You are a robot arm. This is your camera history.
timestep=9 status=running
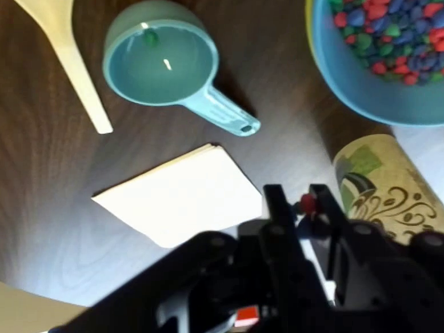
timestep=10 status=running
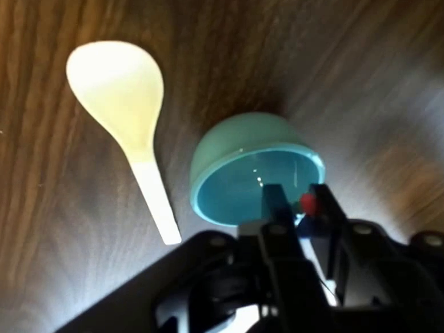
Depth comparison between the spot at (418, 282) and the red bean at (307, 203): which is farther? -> The red bean at (307, 203).
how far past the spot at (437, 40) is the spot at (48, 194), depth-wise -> By about 43 mm.
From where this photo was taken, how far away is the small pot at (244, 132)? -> Close to 173 mm.
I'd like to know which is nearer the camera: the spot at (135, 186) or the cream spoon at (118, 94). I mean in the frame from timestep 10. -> It looks like the cream spoon at (118, 94) is nearer.
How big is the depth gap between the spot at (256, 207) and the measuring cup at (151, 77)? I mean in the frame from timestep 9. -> Depth difference is 175 mm.
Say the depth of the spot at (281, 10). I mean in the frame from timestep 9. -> Somewhere near 251 mm.
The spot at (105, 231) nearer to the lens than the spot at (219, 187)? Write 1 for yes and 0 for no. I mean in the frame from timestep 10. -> 0
